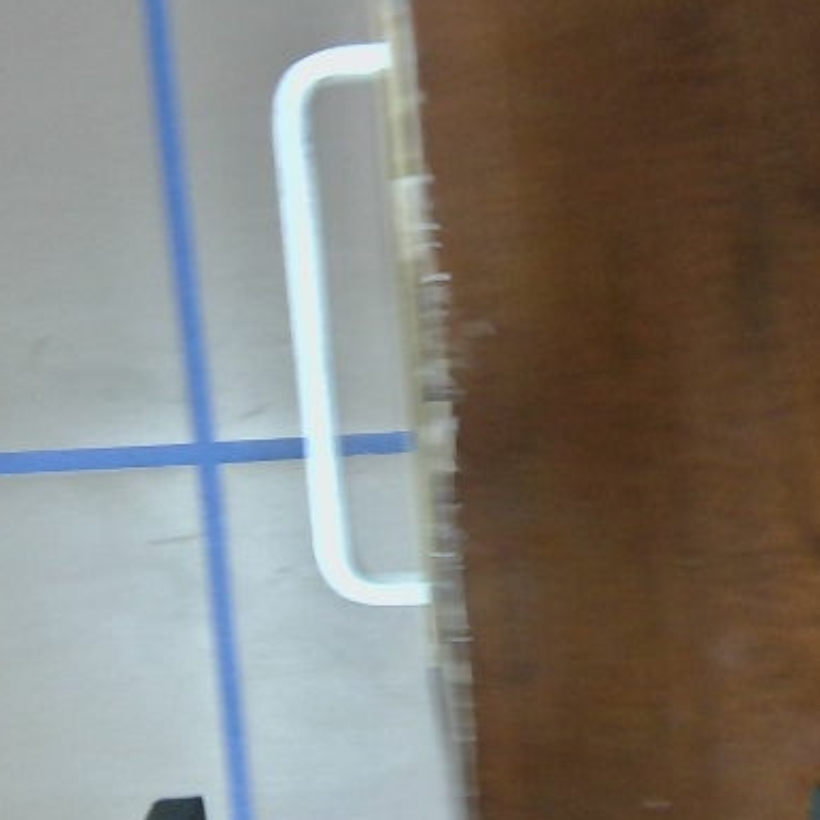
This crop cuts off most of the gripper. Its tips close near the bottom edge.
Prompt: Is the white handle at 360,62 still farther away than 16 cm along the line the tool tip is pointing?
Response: yep

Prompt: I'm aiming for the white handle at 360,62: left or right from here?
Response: left

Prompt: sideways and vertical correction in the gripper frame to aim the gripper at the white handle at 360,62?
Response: 4.1 cm left and 19.3 cm up

